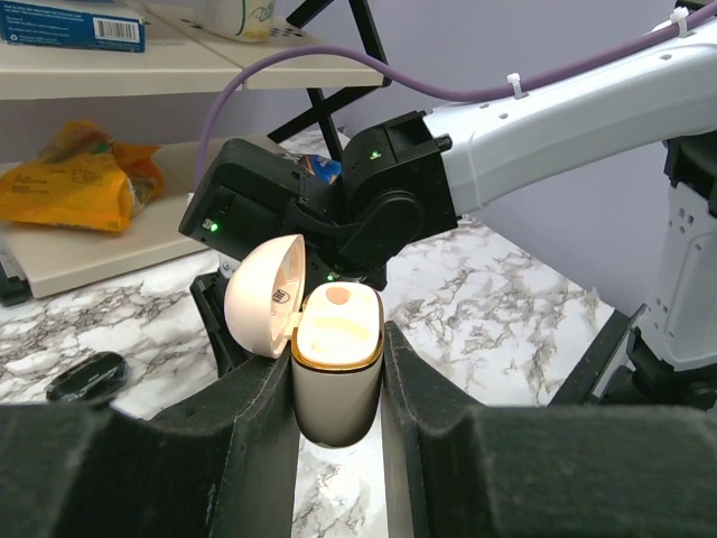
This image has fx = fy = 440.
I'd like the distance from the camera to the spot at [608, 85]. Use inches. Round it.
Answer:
10 inches
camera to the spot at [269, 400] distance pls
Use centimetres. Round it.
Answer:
9 centimetres
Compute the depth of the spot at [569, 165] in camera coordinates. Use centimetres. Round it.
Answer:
27 centimetres
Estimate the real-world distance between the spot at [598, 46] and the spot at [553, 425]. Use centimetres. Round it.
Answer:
82 centimetres
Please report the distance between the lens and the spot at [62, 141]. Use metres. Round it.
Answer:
0.52 metres
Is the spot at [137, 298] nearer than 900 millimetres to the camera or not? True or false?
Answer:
true
